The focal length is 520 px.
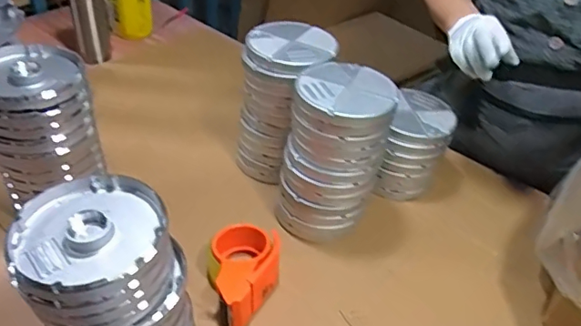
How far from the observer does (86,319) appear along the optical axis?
456 millimetres

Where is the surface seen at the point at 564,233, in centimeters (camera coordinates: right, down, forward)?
(32.5, 8.4, 61.9)

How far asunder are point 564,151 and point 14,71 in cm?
83.7

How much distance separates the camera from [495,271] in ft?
2.489

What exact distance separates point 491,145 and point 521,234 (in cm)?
18.0

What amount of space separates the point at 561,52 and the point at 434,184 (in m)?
0.274

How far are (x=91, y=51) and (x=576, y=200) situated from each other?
37.41 inches

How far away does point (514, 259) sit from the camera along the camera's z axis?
30.44 inches

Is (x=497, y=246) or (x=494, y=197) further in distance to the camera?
(x=494, y=197)

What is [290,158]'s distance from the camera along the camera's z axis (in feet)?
2.434

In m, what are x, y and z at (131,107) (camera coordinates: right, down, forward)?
(-0.298, -0.103, 0.978)

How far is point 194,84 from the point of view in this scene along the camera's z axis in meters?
1.071

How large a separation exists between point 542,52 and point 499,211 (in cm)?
25.8

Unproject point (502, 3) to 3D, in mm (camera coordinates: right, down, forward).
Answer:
(332, -251, 818)

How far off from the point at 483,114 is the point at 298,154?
366 mm

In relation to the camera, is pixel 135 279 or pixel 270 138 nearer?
pixel 135 279

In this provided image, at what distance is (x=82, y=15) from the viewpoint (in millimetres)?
1070

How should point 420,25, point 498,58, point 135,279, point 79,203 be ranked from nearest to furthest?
point 135,279 → point 79,203 → point 498,58 → point 420,25

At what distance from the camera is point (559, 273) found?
60.4 centimetres

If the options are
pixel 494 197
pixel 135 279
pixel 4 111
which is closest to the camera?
pixel 135 279

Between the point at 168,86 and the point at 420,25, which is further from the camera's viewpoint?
the point at 420,25

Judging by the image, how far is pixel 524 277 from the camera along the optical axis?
29.45 inches

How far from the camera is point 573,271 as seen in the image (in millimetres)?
585
